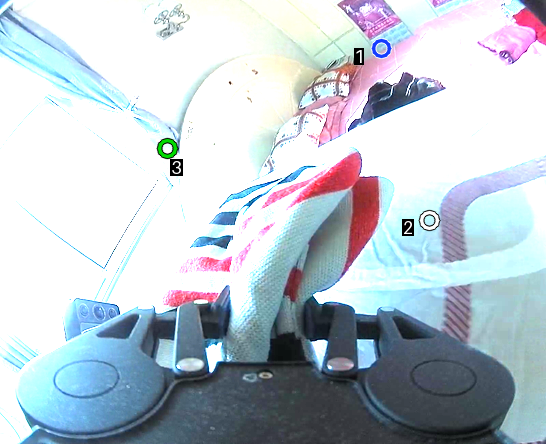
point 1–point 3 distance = 204.1 centimetres
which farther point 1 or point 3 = Point 1
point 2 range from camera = 20.2 centimetres
